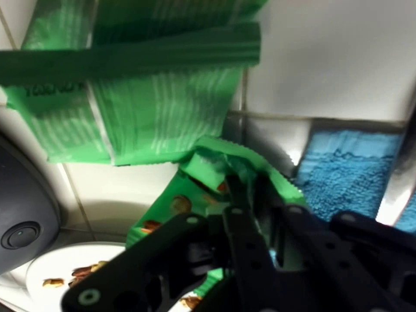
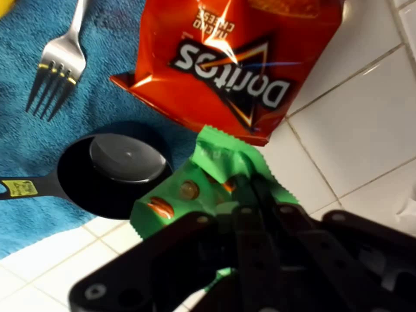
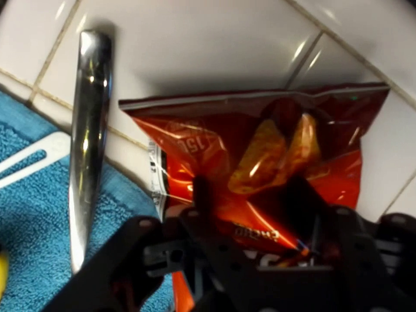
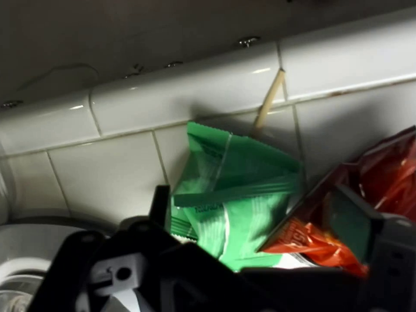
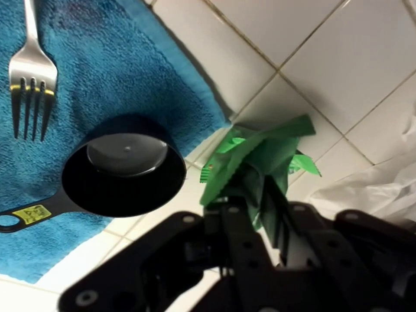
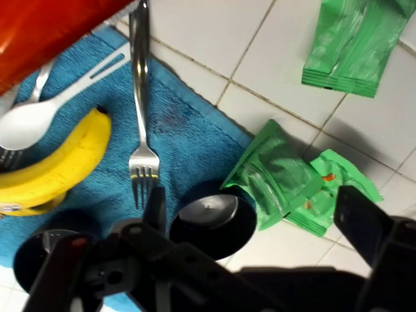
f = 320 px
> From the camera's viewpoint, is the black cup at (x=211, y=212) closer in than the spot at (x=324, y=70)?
No
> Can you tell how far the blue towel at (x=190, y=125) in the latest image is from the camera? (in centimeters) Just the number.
30.3
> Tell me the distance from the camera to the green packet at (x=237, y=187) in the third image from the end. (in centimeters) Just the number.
22.0
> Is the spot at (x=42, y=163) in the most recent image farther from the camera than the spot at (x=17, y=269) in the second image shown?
No
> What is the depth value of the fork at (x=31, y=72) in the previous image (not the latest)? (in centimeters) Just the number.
20.9
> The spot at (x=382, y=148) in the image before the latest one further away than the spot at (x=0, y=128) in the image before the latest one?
Yes
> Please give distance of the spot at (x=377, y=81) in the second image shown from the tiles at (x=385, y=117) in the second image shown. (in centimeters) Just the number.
3.5
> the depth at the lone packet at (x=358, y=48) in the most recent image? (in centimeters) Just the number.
27.3
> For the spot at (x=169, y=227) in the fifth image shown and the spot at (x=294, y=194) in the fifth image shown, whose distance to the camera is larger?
spot at (x=294, y=194) in the fifth image shown
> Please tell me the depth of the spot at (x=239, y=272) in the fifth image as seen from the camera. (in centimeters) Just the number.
8.5
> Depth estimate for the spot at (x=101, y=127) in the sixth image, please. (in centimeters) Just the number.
26.9
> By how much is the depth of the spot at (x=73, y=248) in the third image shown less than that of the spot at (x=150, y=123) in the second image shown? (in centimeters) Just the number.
9.6
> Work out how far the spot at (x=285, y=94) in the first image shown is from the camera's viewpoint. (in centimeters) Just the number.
14.3
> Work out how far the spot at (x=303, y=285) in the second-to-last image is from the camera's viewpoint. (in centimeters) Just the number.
9.0
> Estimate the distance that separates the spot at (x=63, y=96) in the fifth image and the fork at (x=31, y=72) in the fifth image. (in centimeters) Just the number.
2.6
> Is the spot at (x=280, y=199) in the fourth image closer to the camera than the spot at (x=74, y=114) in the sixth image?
Yes
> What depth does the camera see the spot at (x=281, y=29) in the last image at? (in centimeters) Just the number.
28.2
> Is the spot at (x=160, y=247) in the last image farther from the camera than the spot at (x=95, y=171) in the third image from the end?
No
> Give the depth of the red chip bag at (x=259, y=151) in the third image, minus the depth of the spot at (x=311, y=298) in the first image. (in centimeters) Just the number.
6.0
